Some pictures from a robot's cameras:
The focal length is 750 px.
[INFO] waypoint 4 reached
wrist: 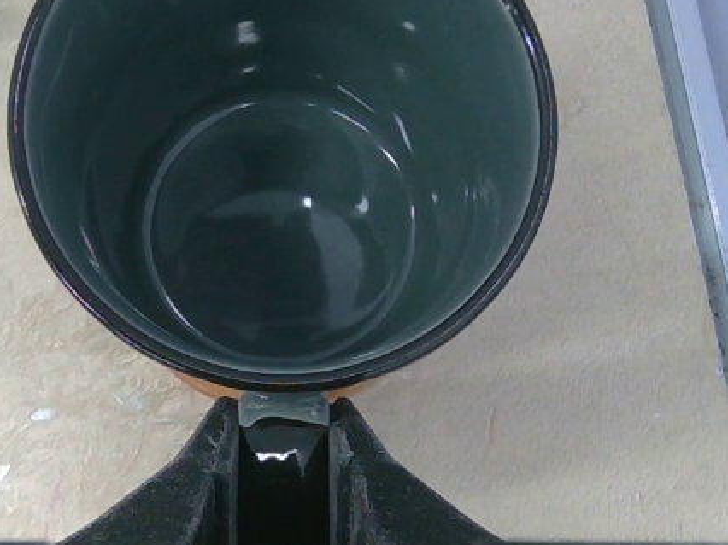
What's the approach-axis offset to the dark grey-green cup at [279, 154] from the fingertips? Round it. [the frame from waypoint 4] roughly 3 inches
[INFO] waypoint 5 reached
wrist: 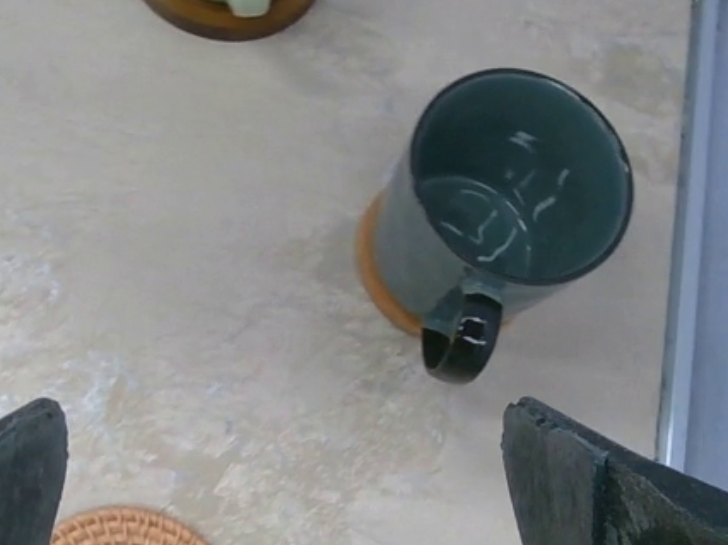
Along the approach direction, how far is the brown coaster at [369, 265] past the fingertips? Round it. roughly 7 inches
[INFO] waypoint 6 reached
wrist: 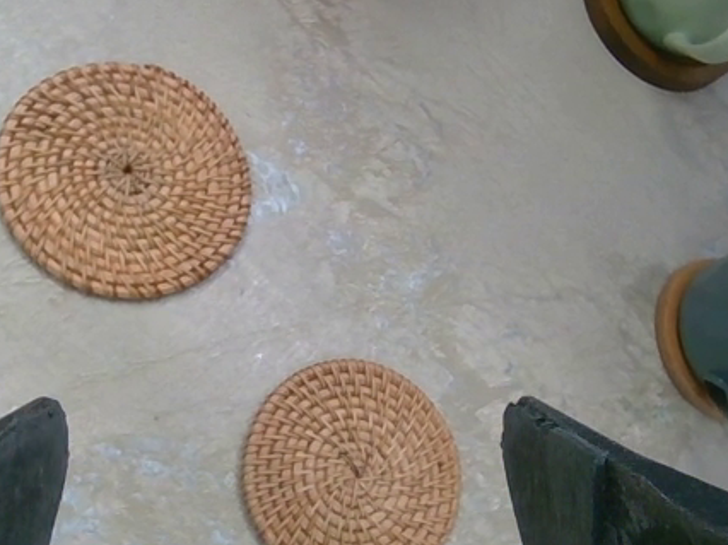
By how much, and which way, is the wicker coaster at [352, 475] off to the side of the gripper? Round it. 1 inch right
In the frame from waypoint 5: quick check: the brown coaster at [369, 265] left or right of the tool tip right
